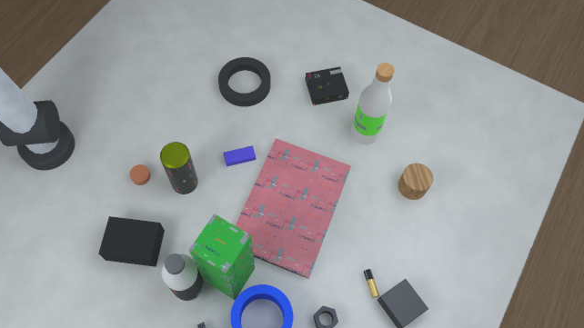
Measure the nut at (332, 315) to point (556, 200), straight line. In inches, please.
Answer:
About 57.3 inches.
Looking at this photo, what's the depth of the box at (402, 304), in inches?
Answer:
About 37.4 inches.
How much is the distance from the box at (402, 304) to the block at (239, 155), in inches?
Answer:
It's about 16.5 inches.
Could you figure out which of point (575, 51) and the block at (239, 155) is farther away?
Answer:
That's point (575, 51).
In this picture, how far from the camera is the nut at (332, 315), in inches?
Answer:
Looks like 37.5 inches.
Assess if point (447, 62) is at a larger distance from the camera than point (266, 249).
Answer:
yes
